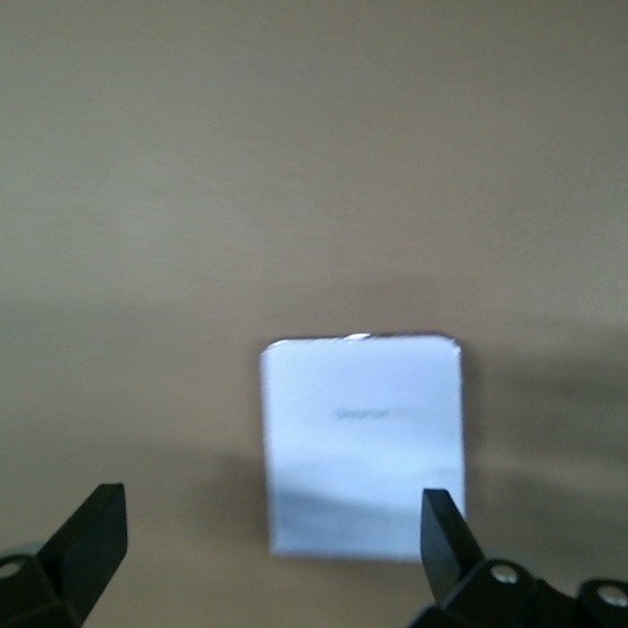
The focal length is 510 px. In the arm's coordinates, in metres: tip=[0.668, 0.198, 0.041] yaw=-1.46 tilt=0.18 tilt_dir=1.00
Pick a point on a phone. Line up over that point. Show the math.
Phone: pixel (361, 446)
Going straight down, the gripper lands at: (301, 459)
Gap right in the picture ~ 0.026 m
Gap up in the picture ~ 0.006 m
Picture right, in the arm's axes = (cos(yaw), sin(yaw)) = (cos(-1.46), sin(-1.46)) = (0.111, -0.994)
Picture up, in the arm's axes = (-sin(yaw), cos(yaw)) = (0.994, 0.111)
Move = gap right * picture right + gap up * picture up = 0.026 * (0.111, -0.994) + 0.006 * (0.994, 0.111) = (0.009, -0.025) m
New position = tip + move = (0.668, 0.198) + (0.009, -0.025) = (0.677, 0.173) m
Length of the move = sqrt(0.009**2 + (-0.025)**2) = 0.027 m
Lined up to begin with (within 0.02 m)? 0.027 >= 0.02, so no
